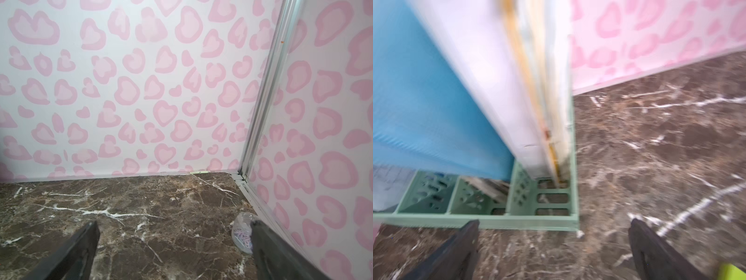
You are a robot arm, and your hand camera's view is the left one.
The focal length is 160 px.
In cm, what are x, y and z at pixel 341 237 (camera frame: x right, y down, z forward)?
(30.4, 18.0, 33.8)

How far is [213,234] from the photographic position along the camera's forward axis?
0.354 meters

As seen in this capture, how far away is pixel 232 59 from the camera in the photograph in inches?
17.65

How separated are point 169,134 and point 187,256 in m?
0.303

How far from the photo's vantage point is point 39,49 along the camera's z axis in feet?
1.117

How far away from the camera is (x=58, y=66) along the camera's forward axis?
362 millimetres

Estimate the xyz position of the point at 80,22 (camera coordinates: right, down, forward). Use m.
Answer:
(-0.245, -0.252, 0.339)

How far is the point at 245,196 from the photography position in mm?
495

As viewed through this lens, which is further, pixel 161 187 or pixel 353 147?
pixel 161 187

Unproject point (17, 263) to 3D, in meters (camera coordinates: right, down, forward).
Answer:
(-0.307, 0.207, 0.257)

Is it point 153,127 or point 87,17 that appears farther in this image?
point 153,127

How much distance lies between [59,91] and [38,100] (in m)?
0.061

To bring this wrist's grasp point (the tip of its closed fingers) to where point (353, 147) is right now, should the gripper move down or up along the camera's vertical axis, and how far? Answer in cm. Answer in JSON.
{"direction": "up", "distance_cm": 3.8}

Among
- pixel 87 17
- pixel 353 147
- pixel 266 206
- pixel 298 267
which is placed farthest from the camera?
pixel 266 206

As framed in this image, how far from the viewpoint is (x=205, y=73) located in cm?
44.7

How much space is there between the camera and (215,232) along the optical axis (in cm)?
36.0

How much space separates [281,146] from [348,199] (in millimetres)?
176

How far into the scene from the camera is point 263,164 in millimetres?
537

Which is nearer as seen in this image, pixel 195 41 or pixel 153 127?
pixel 195 41

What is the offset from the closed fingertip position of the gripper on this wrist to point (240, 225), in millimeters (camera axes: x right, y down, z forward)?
(117, 116, 243)

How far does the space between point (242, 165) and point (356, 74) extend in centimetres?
36.5

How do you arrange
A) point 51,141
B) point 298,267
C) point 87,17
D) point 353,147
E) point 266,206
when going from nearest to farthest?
1. point 298,267
2. point 353,147
3. point 87,17
4. point 51,141
5. point 266,206

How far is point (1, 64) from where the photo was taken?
333 millimetres

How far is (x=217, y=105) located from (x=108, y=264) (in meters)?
0.448

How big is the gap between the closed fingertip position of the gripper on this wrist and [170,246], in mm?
274

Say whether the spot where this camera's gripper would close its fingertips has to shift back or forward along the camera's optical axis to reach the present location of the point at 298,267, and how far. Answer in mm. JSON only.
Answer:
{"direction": "back", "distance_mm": 29}

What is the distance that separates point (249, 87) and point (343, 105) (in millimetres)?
215
